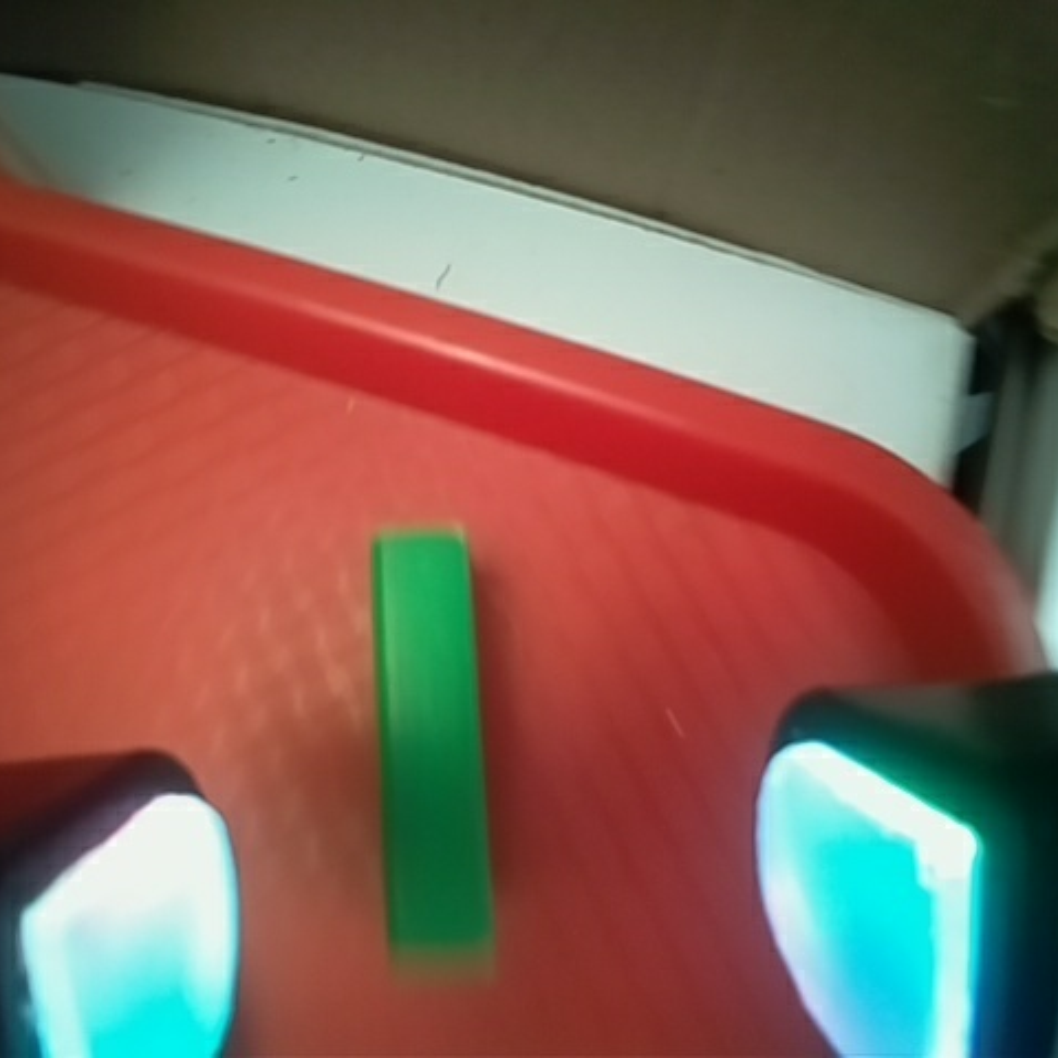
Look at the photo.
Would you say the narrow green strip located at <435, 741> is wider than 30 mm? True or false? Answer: false
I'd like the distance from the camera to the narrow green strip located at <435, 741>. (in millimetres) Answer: 103 mm
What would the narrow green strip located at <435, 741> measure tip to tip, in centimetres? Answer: 6.1 cm
